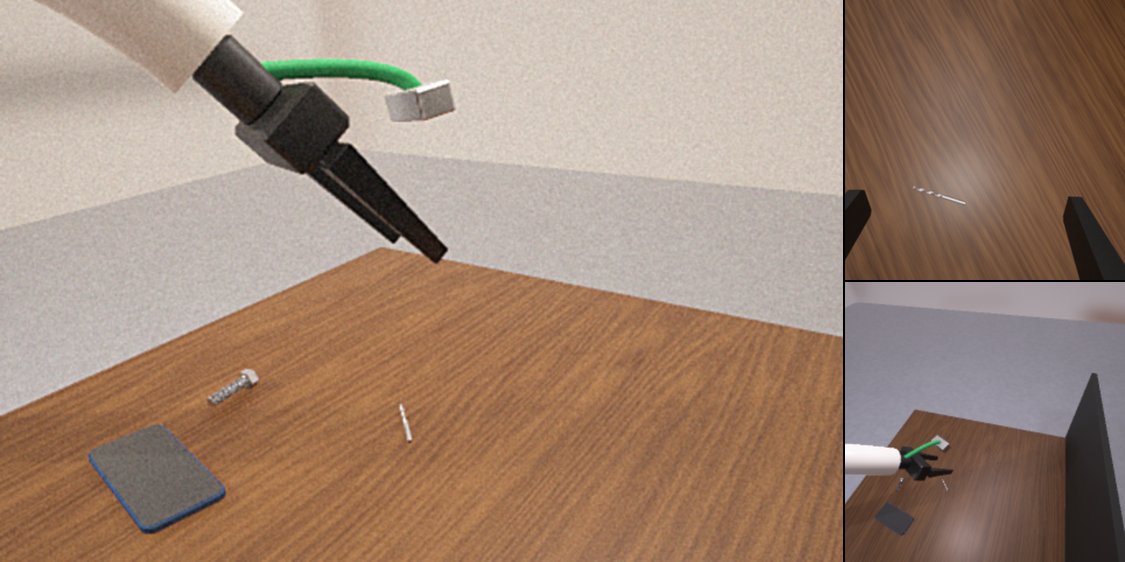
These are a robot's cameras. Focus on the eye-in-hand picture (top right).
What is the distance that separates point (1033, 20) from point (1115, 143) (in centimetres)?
21.9

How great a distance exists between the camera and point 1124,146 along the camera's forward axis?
31.1cm

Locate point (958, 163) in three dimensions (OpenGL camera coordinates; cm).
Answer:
(-3.4, -3.0, -29.0)

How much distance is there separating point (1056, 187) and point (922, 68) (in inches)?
9.47

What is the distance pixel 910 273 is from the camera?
26.5 cm

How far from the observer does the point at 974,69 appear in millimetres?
315

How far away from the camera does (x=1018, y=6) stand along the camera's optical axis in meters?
0.338

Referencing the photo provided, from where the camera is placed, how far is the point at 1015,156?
0.297 meters

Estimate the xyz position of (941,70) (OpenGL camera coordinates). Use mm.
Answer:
(-60, 94, -311)

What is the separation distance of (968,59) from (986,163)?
5.82 inches

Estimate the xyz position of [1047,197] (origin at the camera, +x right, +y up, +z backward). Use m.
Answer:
(0.082, -0.075, -0.290)

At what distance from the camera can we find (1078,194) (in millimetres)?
294

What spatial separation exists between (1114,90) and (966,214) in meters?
0.277

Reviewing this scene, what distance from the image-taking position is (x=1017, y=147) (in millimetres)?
299

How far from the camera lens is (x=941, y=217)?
0.278 meters

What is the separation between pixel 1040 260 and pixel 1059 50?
0.292 m

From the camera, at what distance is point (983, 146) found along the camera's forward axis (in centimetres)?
29.7
